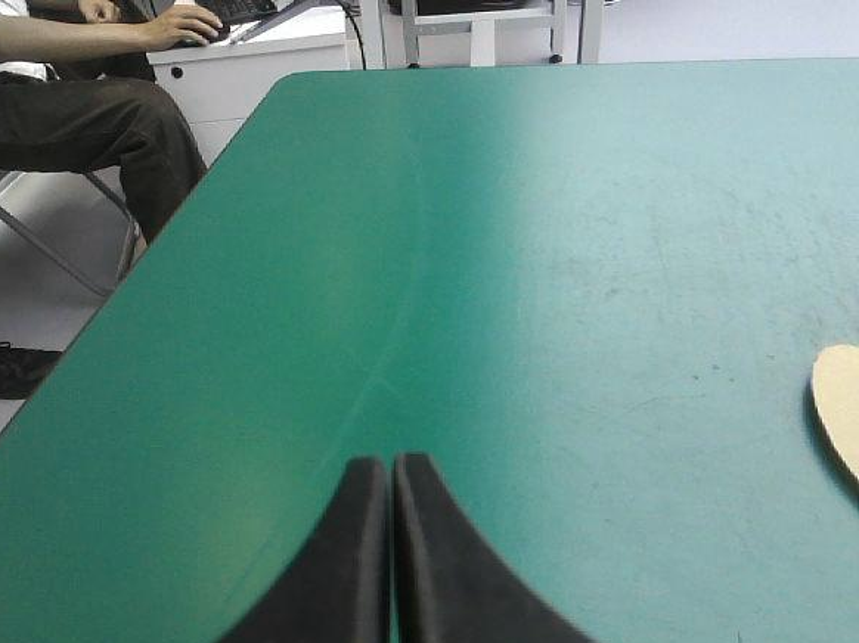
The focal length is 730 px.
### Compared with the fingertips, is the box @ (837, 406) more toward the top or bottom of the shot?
The box @ (837, 406) is nearer the top of the shot than the fingertips.

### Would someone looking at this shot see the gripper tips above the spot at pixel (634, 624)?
Yes.

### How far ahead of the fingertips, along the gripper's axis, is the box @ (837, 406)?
Roughly 8.1 inches ahead of the tips.

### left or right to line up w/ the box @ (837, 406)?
Right.

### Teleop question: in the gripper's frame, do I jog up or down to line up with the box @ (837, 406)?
It's down in the gripper's frame.

